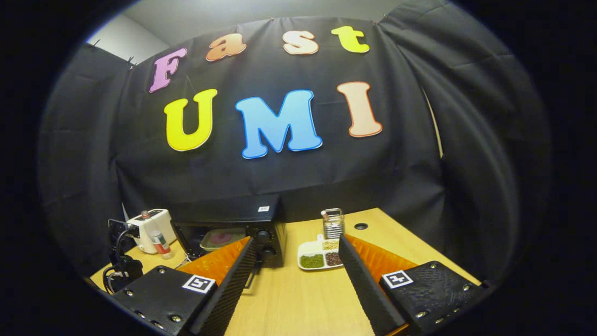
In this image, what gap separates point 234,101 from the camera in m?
0.643

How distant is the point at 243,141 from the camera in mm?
666

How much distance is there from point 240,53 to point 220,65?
113 mm

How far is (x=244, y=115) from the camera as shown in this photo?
64.3 cm

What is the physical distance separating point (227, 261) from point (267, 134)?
60.0 cm

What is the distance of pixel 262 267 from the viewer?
42.9 centimetres

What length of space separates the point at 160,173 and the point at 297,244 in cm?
75.6

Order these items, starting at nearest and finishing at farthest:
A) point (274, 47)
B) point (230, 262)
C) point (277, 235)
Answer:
point (230, 262) → point (277, 235) → point (274, 47)

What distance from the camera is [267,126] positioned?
649 mm

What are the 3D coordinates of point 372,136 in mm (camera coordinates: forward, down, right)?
(669, -150, 310)

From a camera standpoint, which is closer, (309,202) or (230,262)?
(230,262)

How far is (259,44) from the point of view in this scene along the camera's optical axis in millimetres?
612

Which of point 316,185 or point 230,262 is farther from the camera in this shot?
point 316,185

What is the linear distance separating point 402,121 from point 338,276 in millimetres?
723

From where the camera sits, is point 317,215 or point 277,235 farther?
point 317,215

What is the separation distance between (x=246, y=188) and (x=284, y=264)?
0.381 m

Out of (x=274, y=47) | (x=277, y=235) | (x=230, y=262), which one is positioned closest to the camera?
(x=230, y=262)

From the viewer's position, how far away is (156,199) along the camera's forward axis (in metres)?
0.688

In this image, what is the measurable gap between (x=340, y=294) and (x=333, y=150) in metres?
0.562

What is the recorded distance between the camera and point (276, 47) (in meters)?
0.617

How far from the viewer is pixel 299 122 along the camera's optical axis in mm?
650

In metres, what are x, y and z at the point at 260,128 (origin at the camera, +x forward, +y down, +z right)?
(0.649, -0.175, -0.148)

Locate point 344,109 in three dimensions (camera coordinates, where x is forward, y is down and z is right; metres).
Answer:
(0.653, -0.269, 0.190)
